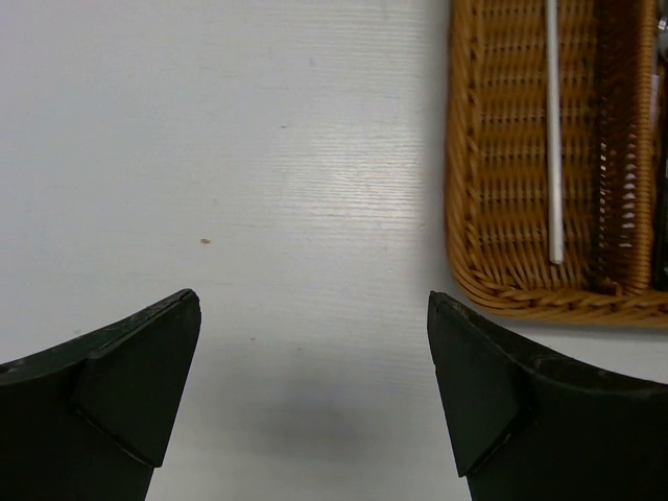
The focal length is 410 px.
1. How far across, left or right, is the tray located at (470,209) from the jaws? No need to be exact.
right by 84 mm
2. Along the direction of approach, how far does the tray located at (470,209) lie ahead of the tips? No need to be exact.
about 81 mm
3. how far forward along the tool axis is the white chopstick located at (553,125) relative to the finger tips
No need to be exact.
about 157 mm
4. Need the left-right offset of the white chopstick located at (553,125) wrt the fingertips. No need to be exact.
right by 156 mm
